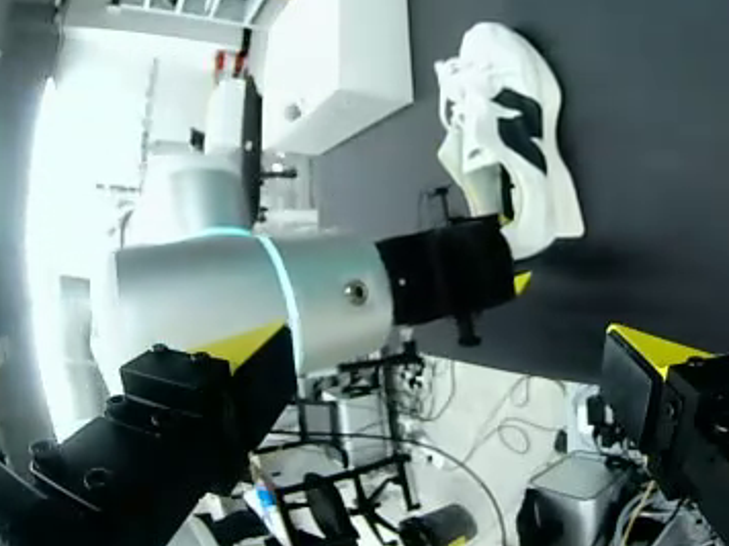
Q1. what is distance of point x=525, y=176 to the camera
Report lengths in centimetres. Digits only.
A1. 38.7

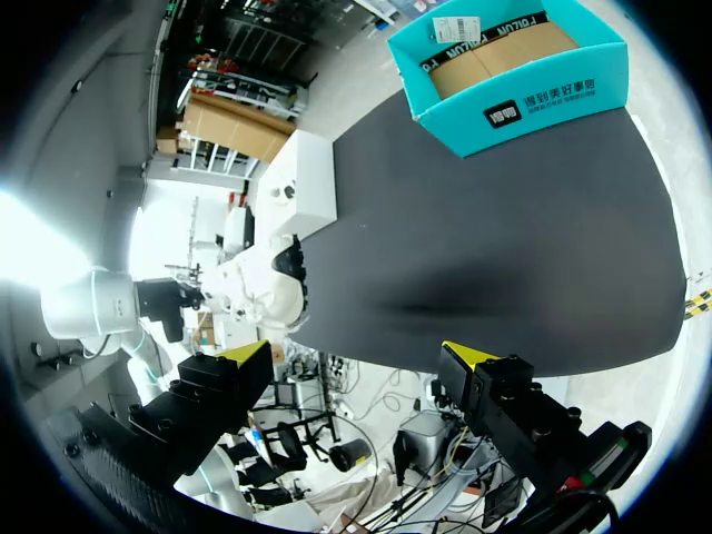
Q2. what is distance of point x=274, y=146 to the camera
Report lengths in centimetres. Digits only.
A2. 327.4

